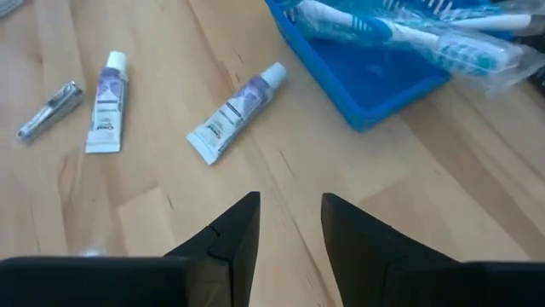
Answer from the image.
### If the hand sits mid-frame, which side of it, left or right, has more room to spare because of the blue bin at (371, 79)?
left

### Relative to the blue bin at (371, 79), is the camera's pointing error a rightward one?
no

